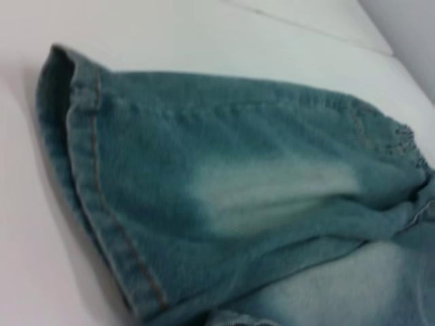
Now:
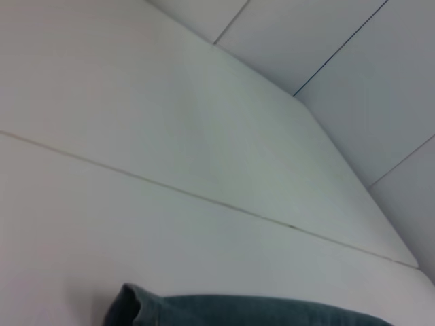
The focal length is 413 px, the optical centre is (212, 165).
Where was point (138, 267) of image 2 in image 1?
[74, 41]
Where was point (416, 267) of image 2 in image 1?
[391, 54]
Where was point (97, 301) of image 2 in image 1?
[28, 70]
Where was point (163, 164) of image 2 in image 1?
out of view
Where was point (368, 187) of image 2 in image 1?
out of view
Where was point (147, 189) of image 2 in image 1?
out of view
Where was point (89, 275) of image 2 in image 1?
[13, 45]
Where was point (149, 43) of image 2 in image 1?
out of view
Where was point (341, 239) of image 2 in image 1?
[312, 27]
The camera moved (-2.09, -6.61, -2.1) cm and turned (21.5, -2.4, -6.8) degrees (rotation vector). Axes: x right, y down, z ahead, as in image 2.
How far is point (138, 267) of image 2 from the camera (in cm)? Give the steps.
Same point in image 1: (74, 41)
Lens distortion: small
Without the rotation = (74, 41) rotated by (-21.5, 2.4, 6.8) degrees = (105, 186)
Parallax in y = 186 − 267 = -81 px
Pixels from centre = 186 − 165 = 21 px
Depth = (focal length × move down − pixels from centre × move ahead) / parallax = (413 × (-6.61) − 21 × (-2.1)) / (-81) = (-2729.93 − (-44.1)) / (-81) = -2685.83 / (-81) = 33.2 cm
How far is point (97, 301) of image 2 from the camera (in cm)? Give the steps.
Same point in image 1: (28, 70)
Lens distortion: small
Without the rotation = (28, 70) rotated by (-21.5, 2.4, 6.8) degrees = (55, 208)
Parallax in y = 208 − 301 = -93 px
Pixels from centre = 208 − 165 = 43 px
Depth = (focal length × move down − pixels from centre × move ahead) / parallax = (413 × (-6.61) − 43 × (-2.1)) / (-93) = (-2729.93 − (-90.3)) / (-93) = -2639.63 / (-93) = 28.4 cm
